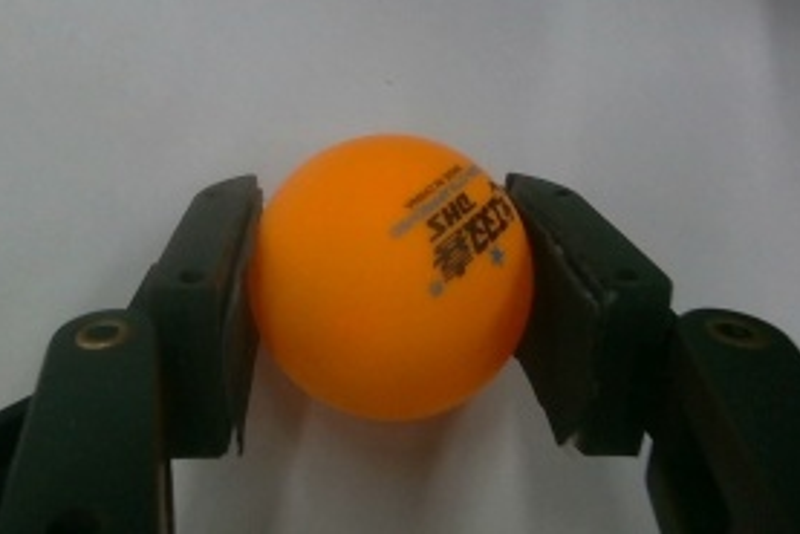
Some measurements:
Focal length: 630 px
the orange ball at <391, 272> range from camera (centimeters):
6
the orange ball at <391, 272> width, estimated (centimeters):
3
